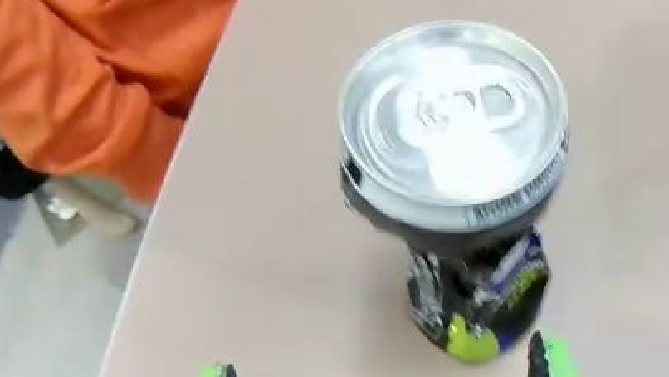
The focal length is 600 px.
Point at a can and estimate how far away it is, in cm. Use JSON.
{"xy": [454, 105], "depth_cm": 13.7}
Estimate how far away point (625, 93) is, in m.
0.282
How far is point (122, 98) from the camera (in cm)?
45.3
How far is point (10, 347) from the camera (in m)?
1.243
